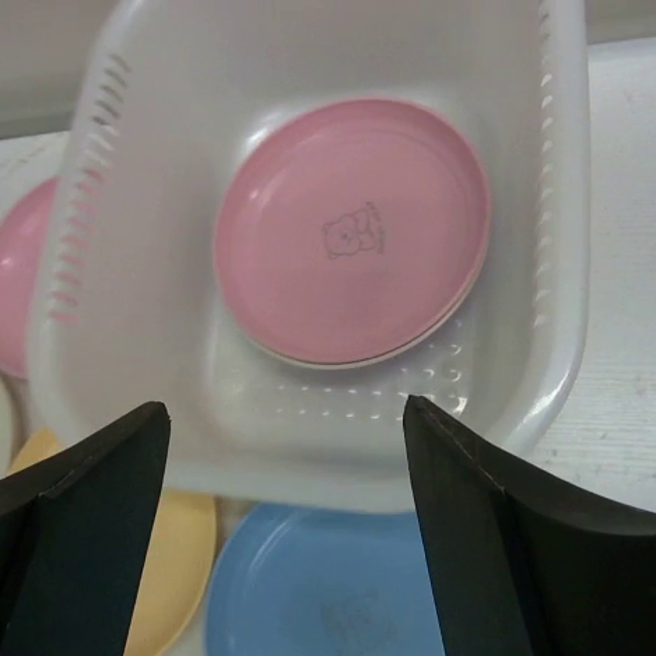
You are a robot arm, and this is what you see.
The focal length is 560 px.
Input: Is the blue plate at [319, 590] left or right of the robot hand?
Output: right
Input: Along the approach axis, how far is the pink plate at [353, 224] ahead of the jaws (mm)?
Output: 244 mm
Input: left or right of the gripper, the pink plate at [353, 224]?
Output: right
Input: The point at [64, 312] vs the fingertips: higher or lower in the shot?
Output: higher
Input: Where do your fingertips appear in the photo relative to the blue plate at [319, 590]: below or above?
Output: above
